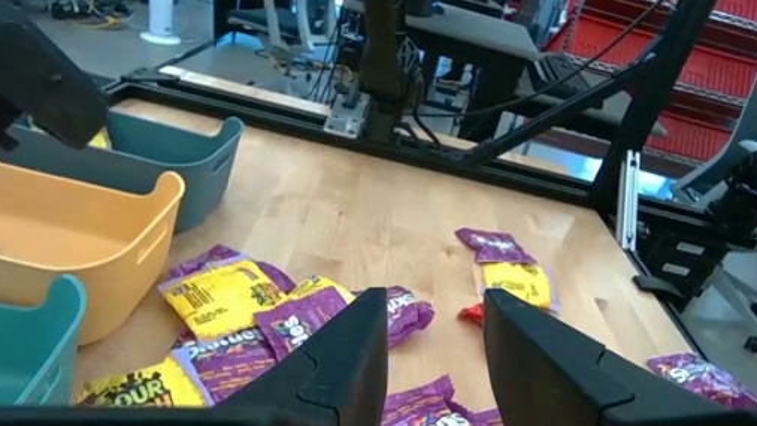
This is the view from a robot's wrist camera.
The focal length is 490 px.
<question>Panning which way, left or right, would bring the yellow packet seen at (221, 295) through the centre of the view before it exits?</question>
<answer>Left</answer>
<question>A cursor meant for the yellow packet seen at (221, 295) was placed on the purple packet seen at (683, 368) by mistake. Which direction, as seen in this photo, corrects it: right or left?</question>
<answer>Left</answer>
